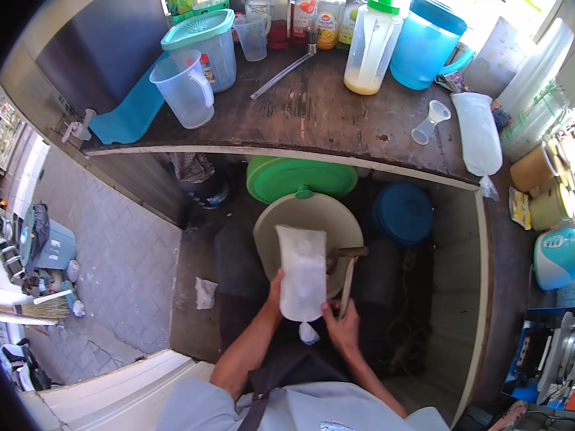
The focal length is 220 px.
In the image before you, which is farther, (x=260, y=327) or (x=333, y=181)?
(x=333, y=181)

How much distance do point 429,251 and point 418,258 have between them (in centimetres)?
10.2

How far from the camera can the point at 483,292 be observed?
29.4cm

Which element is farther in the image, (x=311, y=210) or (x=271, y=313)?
(x=311, y=210)

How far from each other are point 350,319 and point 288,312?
13.2 centimetres

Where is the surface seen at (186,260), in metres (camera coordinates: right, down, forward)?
(-0.572, 0.247, 1.142)

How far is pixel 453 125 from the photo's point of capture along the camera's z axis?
0.38 meters

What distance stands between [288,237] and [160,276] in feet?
3.85

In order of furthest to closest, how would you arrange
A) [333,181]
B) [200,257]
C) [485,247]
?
[200,257] → [333,181] → [485,247]

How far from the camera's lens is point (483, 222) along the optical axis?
331mm

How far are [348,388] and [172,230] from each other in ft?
4.44

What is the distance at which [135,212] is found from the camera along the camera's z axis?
1.34m

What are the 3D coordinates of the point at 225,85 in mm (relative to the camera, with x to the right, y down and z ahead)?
(-135, -269, 393)

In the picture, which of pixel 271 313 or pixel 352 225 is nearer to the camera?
pixel 271 313

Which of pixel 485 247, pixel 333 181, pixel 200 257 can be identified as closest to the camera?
pixel 485 247

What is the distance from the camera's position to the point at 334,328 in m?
0.40

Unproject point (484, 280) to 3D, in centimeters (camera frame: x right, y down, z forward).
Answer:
(39.3, 13.3, 29.8)

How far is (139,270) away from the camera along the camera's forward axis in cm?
124.2

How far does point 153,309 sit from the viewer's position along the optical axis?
1170 millimetres

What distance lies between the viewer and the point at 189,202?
115.3 centimetres

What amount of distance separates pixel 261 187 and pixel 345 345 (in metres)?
0.51

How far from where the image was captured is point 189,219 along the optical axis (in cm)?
119.2

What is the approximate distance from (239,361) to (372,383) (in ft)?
0.91
